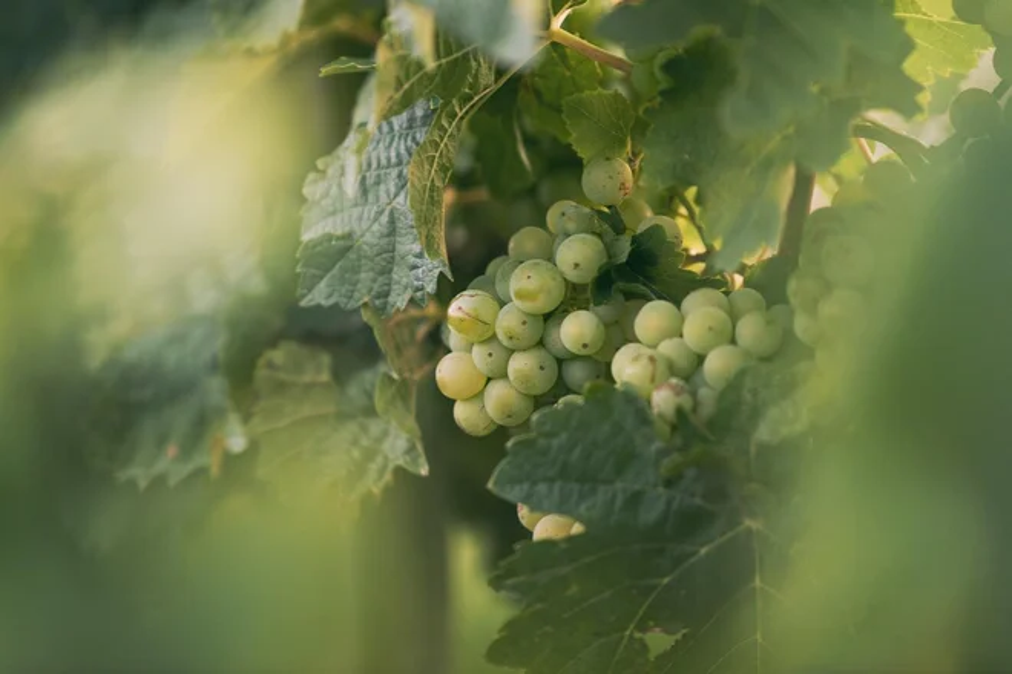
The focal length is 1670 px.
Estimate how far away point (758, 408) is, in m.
0.38
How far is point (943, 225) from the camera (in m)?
0.35
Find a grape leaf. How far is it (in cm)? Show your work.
Pixel: (367, 222)
Edge pixels: (348, 308), (393, 117)
Span in pixels = sqrt((393 - 348)^2 + (308 - 117)^2) = 196 px
Actual span ≈ 5.3 cm
Depth = focal length * actual span / span in pixels = 1670 * 5.3 / 196 = 45.2 cm
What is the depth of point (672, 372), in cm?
39.1
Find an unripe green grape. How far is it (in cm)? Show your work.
Pixel: (537, 287)
Edge pixels: (509, 281), (565, 293)
Span in pixels = sqrt((565 - 509)^2 + (293 - 281)^2) = 57 px
Actual span ≈ 1.4 cm
Depth = focal length * actual span / span in pixels = 1670 * 1.4 / 57 = 41.0 cm
